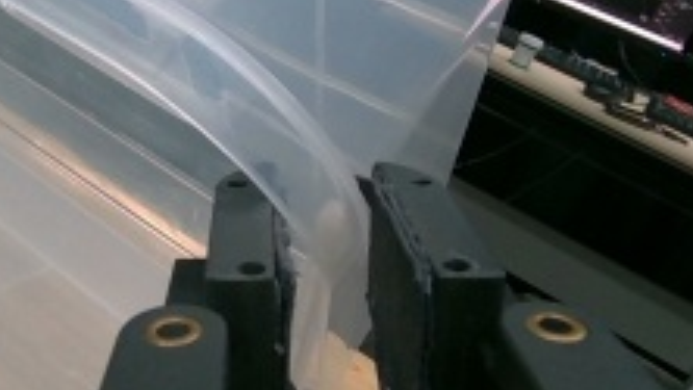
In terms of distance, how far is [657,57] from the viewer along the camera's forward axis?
4.944 feet

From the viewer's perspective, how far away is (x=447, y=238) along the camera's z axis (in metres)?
0.083

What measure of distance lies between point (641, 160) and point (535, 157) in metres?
0.825

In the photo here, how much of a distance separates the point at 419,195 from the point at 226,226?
0.089ft

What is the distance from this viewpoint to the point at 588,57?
154.7 cm

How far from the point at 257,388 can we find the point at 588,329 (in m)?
0.036

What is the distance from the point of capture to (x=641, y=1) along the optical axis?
1436 millimetres

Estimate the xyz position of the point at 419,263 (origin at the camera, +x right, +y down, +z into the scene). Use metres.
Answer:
(0.008, 0.008, 0.080)

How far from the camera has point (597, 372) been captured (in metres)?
0.066

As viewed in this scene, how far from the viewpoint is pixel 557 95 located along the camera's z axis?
1105 millimetres

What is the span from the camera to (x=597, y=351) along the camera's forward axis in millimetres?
70

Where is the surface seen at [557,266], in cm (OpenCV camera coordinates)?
(48.1, 16.4, 164.3)

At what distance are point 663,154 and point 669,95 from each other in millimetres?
583

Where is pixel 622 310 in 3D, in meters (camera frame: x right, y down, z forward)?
(0.611, 0.257, 1.607)

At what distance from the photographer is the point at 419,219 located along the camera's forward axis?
0.088 meters

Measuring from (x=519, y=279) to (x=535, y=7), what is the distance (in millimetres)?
636

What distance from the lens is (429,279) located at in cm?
7.8
